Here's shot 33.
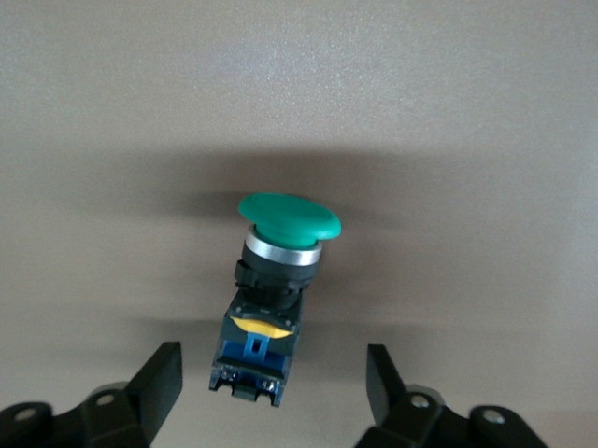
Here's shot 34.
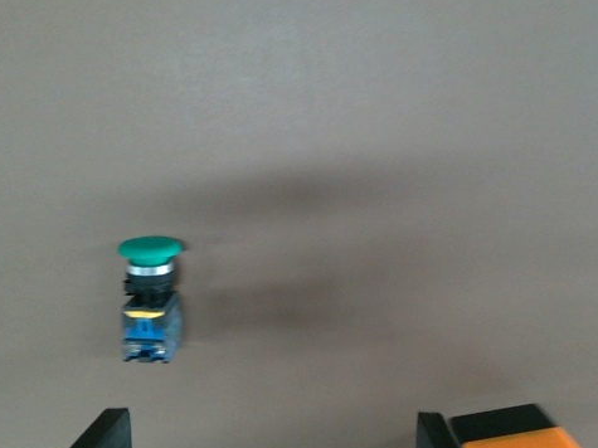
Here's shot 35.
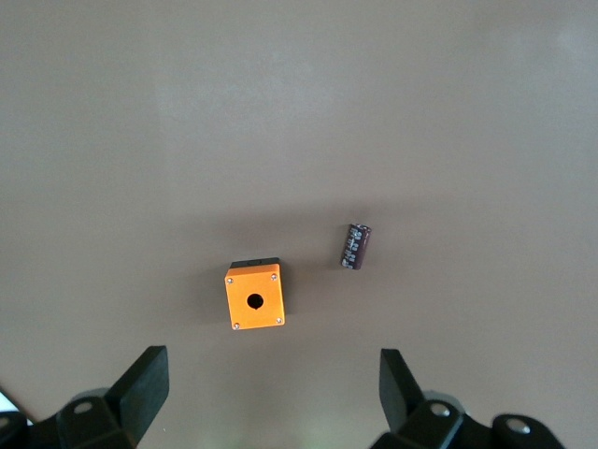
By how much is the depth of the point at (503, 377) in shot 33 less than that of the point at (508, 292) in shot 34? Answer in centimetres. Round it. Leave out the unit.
18

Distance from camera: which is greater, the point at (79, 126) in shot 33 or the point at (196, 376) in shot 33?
point at (196, 376) in shot 33

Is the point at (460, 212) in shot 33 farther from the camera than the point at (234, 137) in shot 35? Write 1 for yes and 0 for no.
0

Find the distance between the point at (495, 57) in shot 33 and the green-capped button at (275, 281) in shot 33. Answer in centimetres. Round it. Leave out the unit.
12

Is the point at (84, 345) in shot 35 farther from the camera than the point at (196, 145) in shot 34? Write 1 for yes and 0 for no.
1

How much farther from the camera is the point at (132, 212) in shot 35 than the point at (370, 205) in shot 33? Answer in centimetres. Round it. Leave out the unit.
36

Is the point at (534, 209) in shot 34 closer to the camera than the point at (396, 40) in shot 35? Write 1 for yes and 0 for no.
1

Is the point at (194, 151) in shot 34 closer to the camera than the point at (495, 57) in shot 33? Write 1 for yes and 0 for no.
0

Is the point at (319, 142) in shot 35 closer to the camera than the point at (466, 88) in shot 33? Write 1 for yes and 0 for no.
0

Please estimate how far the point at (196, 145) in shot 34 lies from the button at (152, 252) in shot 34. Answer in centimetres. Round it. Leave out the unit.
8

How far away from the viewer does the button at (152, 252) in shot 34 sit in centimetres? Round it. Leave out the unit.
31

